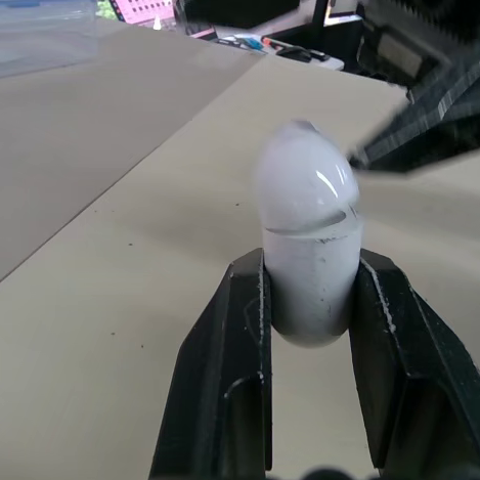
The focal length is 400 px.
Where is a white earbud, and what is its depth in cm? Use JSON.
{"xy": [305, 183], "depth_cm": 7.3}
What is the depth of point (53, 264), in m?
0.219
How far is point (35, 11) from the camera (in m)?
0.409
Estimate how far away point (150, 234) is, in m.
0.249
